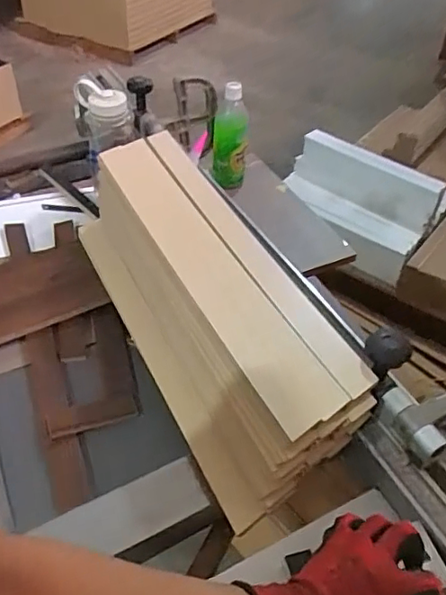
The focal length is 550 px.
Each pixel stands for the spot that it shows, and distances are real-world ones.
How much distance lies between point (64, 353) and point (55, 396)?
2.76 inches

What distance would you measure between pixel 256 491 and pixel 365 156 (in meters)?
1.65

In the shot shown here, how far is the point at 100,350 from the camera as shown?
81.4cm

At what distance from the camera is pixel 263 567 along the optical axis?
56.3 centimetres

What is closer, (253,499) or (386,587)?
(386,587)

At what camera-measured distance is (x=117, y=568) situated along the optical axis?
39.3 centimetres

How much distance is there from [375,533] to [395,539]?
0.02m

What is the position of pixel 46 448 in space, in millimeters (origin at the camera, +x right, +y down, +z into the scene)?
(-228, 195, 707)

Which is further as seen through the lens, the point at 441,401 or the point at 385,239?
the point at 385,239

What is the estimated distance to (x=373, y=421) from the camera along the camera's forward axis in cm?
62.1

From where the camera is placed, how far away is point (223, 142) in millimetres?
1019

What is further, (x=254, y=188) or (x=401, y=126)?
(x=401, y=126)

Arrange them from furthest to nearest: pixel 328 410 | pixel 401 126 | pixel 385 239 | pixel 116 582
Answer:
pixel 401 126, pixel 385 239, pixel 328 410, pixel 116 582

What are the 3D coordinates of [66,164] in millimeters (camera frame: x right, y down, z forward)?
(-344, -292, 1187)

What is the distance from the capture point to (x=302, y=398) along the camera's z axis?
54.9 cm

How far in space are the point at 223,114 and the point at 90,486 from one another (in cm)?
69.2

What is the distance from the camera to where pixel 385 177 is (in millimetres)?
1938

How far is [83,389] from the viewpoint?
76.9 centimetres

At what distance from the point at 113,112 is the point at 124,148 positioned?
9.0cm

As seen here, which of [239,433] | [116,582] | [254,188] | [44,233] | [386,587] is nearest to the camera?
[116,582]

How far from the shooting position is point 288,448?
21.47 inches

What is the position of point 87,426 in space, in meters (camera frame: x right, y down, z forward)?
(-0.177, 0.168, 0.716)

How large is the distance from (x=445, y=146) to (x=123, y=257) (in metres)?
1.74
